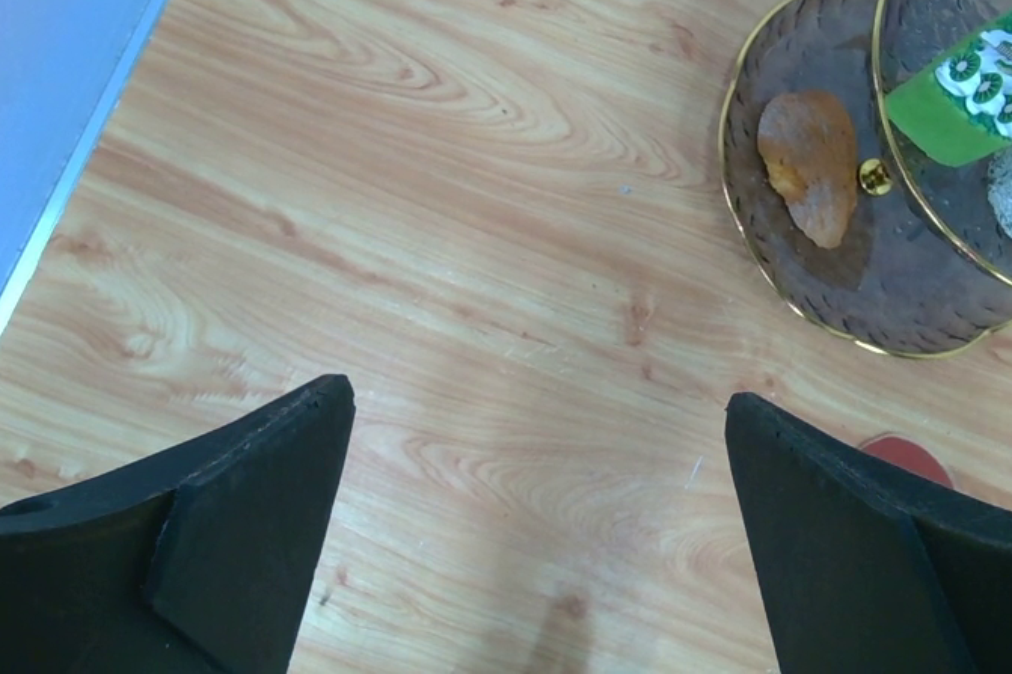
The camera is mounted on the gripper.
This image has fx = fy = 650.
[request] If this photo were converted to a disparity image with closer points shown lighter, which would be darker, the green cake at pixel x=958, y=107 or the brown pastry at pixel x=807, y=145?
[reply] the brown pastry
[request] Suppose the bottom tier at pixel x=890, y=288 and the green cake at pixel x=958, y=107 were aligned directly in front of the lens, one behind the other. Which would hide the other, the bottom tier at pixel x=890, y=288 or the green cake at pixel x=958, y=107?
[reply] the green cake
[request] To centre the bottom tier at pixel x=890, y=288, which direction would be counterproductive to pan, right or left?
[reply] left
